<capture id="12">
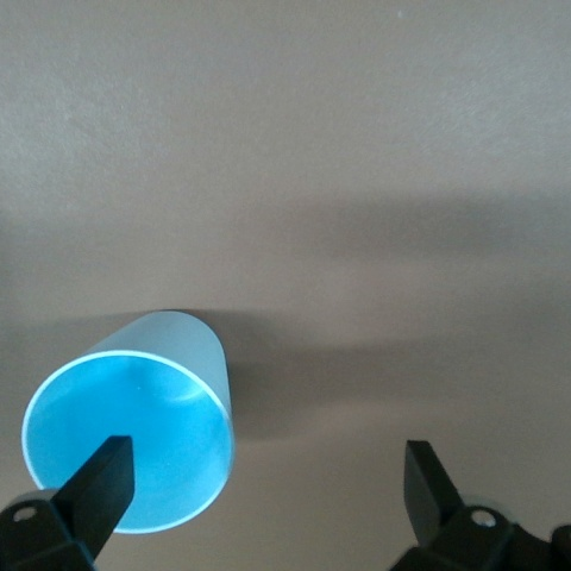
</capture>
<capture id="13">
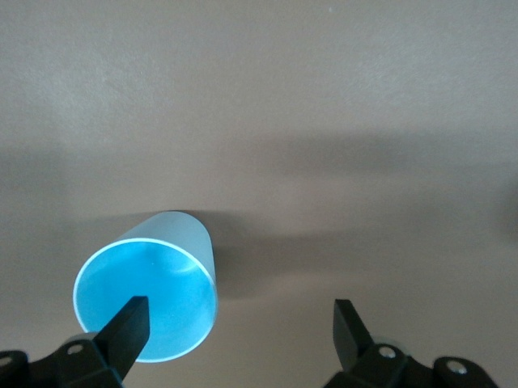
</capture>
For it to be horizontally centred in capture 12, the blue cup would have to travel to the right.
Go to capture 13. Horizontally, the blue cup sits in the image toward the left.
